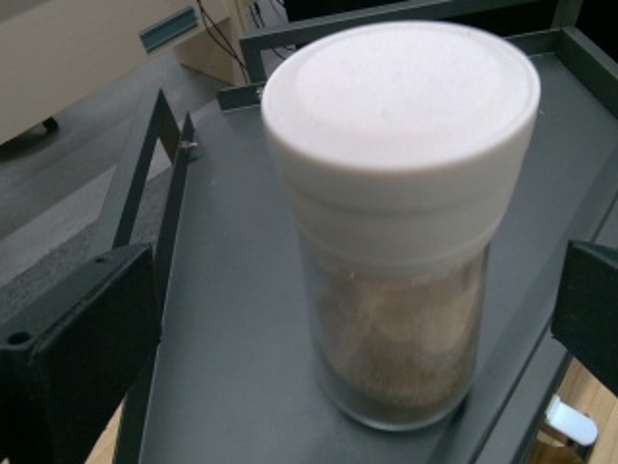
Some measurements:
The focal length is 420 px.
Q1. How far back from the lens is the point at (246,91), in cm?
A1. 34.2cm.

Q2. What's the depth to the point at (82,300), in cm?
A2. 6.9cm.

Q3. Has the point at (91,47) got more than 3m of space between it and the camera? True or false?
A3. False.

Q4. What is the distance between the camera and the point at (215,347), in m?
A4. 0.230m.

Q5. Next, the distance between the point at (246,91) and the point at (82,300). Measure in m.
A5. 0.302m.

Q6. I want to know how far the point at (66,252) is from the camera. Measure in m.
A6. 1.443m.

